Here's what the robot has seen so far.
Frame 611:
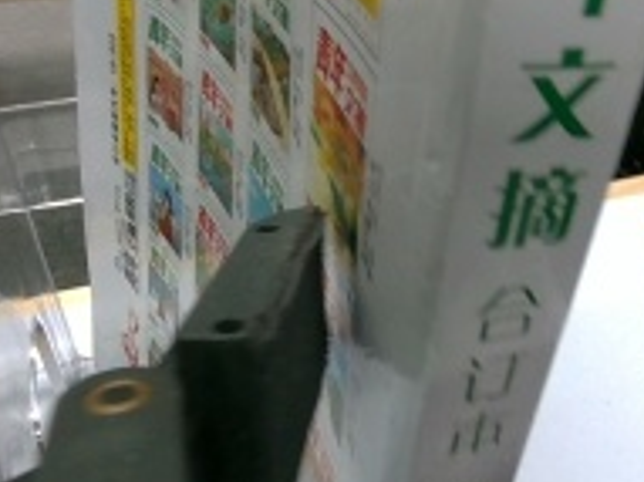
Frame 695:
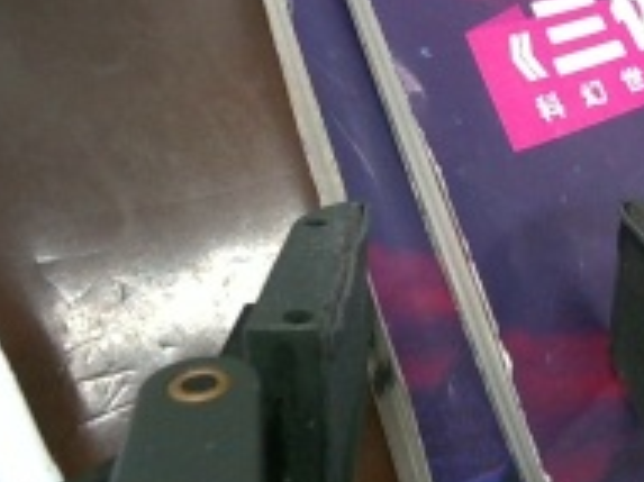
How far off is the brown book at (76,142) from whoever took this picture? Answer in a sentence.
The distance between the lens and the brown book at (76,142) is 124 mm.

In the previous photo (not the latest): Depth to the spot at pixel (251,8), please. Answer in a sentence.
In camera coordinates, the spot at pixel (251,8) has a depth of 112 mm.

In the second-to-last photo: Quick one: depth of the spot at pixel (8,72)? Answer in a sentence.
The spot at pixel (8,72) is at a depth of 1845 mm.

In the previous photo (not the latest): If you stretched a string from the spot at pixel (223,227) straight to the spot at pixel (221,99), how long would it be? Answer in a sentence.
The distance separating the spot at pixel (223,227) and the spot at pixel (221,99) is roughly 31 mm.

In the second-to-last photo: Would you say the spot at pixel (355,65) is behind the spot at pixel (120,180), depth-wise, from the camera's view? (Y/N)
N.

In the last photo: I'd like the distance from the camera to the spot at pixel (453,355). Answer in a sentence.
The depth of the spot at pixel (453,355) is 114 mm.

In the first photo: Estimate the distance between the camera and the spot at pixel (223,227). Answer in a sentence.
The camera's distance to the spot at pixel (223,227) comes out to 169 mm.

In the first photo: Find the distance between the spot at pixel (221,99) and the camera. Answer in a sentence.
The camera's distance to the spot at pixel (221,99) comes out to 151 mm.

